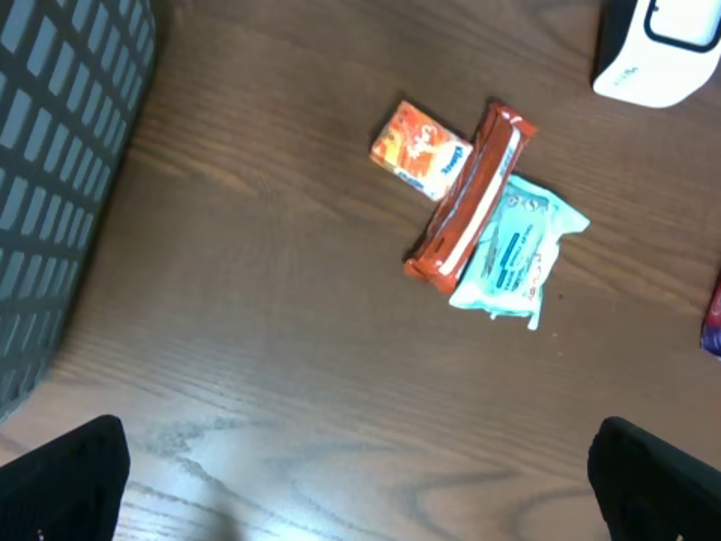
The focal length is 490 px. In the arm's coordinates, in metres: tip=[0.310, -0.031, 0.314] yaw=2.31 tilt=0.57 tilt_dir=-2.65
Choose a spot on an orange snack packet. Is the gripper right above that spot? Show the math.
Orange snack packet: pixel (437, 262)
Spot straight below the gripper: (293, 346)
Offset right in the picture ≈ 0.118 m
Offset up in the picture ≈ 0.072 m
Picture right, in the arm's axes = (cos(yaw), sin(yaw)) = (cos(2.31), sin(2.31)) = (-0.674, 0.739)
Picture up, in the arm's axes = (-sin(yaw), cos(yaw)) = (-0.739, -0.674)
Move = offset right × picture right + offset up × picture up = 0.118 × (-0.674, 0.739) + 0.072 × (-0.739, -0.674) = (-0.133, 0.039) m
Target = tip + move = (0.310, -0.031) + (-0.133, 0.039) = (0.177, 0.008) m
Length of the move = √((-0.133)² + 0.039²) = 0.139 m
Lined up (within 0.02 m)? 0.139 ≥ 0.02, so no
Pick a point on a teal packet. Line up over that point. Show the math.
Teal packet: pixel (518, 245)
Spot straight below the gripper: (293, 346)
Offset right in the picture ≈ 0.186 m
Offset up in the picture ≈ 0.086 m
Picture right, in the arm's axes = (cos(yaw), sin(yaw)) = (cos(2.31), sin(2.31)) = (-0.674, 0.739)
Picture up, in the arm's axes = (-sin(yaw), cos(yaw)) = (-0.739, -0.674)
Move = offset right × picture right + offset up × picture up = 0.186 × (-0.674, 0.739) + 0.086 × (-0.739, -0.674) = (-0.189, 0.079) m
Target = tip + move = (0.310, -0.031) + (-0.189, 0.079) = (0.121, 0.048) m
Length of the move = √((-0.189)² + 0.079²) = 0.205 m
Lined up already (within 0.02 m)? 0.205 ≥ 0.02, so no
